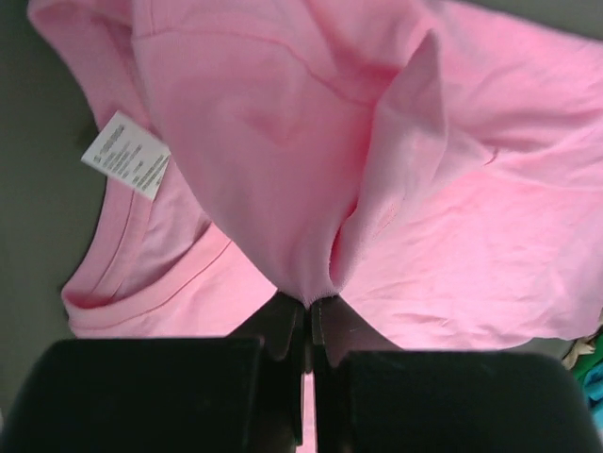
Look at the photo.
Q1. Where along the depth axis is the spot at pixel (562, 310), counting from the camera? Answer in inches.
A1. Roughly 19.1 inches from the viewpoint.

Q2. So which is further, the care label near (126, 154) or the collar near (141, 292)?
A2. The collar is further.

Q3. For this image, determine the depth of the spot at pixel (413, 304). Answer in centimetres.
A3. Maybe 35.6 centimetres.

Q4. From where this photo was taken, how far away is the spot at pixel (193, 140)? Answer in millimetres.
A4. Roughly 181 millimetres.

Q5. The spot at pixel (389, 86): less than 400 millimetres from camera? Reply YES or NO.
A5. YES.

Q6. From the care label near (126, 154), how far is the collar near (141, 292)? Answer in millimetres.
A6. It comes to 95 millimetres.

